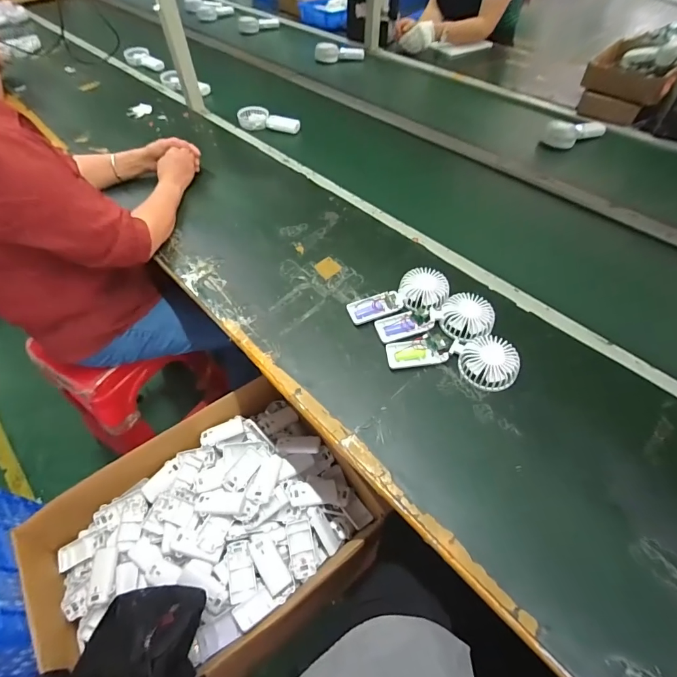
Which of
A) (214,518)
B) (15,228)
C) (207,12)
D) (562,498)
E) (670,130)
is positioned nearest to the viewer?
(562,498)

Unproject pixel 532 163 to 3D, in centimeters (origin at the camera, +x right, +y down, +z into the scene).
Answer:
(53.1, -48.0, 105.6)

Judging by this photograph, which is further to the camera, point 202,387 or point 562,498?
point 202,387

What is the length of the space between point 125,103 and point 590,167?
1.356 metres

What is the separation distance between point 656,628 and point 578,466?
181 millimetres

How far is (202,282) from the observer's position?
744 millimetres

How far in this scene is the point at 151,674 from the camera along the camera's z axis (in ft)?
1.587

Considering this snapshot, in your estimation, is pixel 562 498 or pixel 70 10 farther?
pixel 70 10

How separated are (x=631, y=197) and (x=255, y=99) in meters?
1.167

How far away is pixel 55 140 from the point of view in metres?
1.079

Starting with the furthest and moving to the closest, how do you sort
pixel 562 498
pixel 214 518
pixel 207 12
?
pixel 207 12 > pixel 214 518 > pixel 562 498

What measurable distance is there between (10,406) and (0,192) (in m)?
1.055

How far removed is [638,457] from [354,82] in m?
1.655

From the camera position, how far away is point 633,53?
1.065 metres

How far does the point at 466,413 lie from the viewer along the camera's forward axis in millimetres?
568

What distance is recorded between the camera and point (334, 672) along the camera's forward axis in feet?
1.575

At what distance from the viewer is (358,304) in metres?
0.670

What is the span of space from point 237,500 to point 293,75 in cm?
133.8

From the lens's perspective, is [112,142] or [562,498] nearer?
[562,498]

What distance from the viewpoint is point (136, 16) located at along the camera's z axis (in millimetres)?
1937

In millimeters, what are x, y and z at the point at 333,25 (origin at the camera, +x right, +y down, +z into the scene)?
(-19, -1259, 1565)

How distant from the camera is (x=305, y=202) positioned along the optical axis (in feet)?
2.826

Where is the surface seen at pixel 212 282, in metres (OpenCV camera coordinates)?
(-0.239, -0.106, 0.741)
